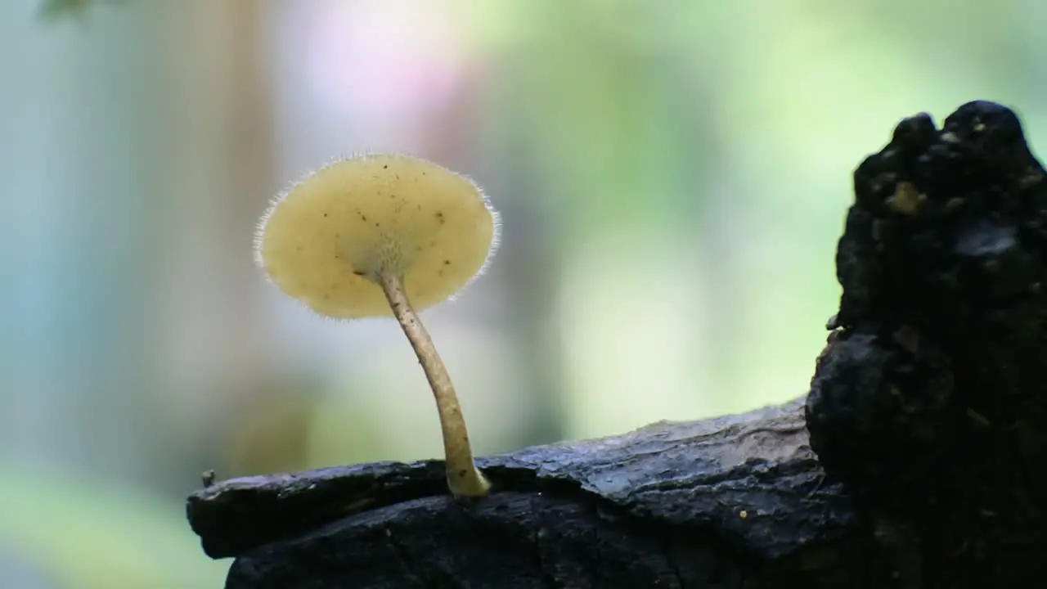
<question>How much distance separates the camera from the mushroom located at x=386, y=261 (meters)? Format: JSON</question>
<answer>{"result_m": 0.093}</answer>
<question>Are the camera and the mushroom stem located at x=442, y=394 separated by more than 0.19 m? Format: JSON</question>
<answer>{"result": false}</answer>
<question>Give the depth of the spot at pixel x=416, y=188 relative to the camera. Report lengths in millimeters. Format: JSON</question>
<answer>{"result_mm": 90}</answer>
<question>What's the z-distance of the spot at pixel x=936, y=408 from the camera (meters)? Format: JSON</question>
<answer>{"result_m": 0.074}</answer>
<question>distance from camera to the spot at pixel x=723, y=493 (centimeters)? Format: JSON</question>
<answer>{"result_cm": 8.3}</answer>
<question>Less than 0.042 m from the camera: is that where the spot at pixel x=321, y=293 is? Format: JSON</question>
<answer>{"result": false}</answer>
